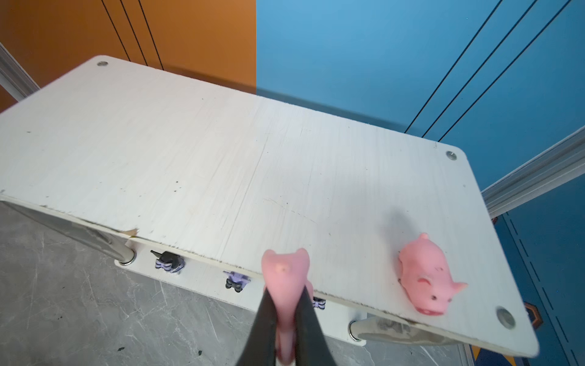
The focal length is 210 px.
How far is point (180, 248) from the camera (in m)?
0.155
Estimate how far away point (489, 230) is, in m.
0.194
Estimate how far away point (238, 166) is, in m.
0.204
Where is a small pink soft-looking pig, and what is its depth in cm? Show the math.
Location: (427, 282)
Edges: (406, 293), (447, 262)
Span in pixels = √((447 − 406)² + (293 − 262)²) = 51 px
Real span ≈ 3.5 cm
Distance from the camera = focal length × real span ÷ span in pixels = 210 × 3.5 ÷ 51 = 14.4 cm
